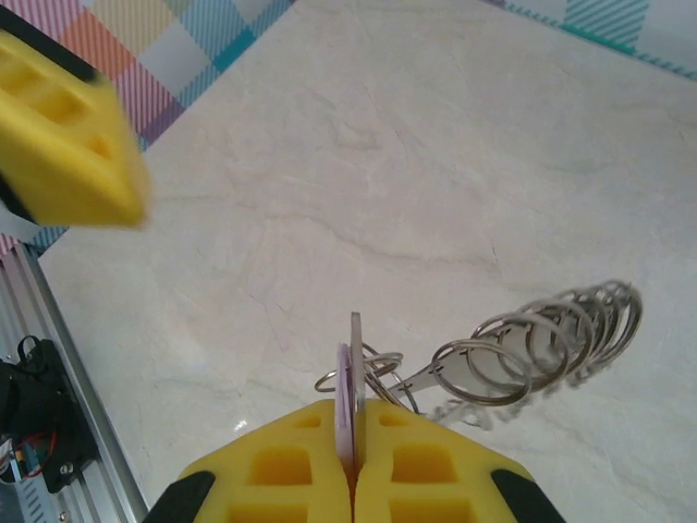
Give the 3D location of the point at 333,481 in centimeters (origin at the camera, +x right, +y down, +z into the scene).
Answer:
(-0.1, 3.1, 6.1)

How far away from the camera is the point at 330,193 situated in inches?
20.54

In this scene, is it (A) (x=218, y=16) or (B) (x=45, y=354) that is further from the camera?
(A) (x=218, y=16)

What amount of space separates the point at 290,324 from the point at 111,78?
1.576 feet

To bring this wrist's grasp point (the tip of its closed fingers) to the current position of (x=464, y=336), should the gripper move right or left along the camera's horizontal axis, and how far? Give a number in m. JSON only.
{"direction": "right", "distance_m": 0.114}

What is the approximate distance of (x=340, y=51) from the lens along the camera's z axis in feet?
1.986

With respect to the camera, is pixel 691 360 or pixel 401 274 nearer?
pixel 691 360

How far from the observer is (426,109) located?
1.700 ft

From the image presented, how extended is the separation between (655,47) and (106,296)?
0.724 m

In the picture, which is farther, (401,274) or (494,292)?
(401,274)

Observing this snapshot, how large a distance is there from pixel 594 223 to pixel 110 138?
0.421 meters

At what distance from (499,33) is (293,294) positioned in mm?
406

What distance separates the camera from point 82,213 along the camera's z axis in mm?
118

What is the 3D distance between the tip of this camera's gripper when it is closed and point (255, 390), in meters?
0.394

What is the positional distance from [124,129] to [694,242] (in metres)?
0.447

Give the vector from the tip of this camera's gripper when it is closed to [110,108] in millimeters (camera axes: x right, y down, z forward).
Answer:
(-61, -75, 17)

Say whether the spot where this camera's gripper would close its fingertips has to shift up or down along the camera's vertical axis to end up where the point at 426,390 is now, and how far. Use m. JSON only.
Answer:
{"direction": "down", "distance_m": 0.085}

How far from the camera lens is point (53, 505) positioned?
0.494 m

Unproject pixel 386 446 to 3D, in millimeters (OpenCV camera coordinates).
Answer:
(7, 30, 71)

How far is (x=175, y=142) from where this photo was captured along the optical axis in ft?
2.158

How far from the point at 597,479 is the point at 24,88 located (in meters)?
0.418

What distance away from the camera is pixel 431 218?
463mm

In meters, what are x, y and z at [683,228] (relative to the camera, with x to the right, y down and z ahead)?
(0.302, -0.031, 0.377)

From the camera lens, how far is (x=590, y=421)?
34.8cm

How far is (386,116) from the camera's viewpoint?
21.09 inches

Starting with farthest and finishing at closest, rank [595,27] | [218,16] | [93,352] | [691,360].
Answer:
[218,16] > [93,352] > [595,27] > [691,360]

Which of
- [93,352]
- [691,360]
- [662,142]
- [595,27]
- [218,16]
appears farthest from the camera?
[218,16]
